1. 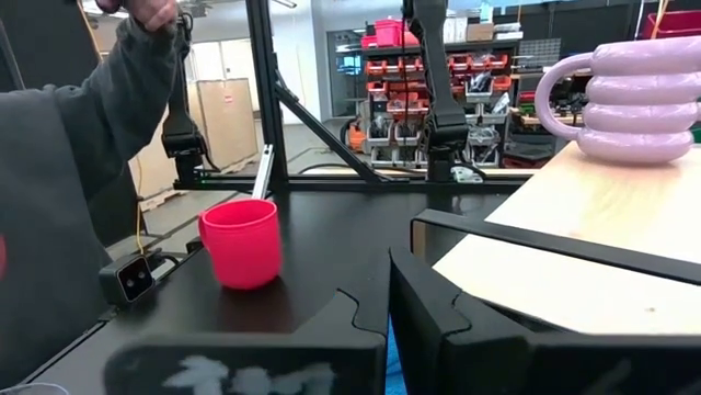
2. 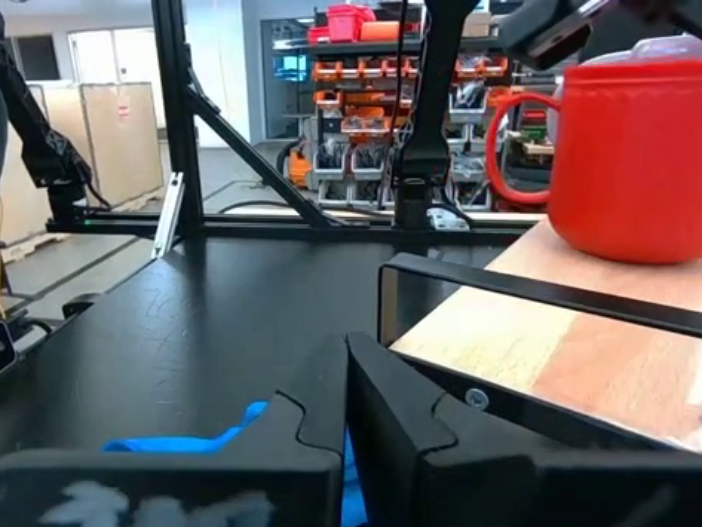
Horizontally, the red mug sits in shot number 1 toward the left.
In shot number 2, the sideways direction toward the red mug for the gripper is right.
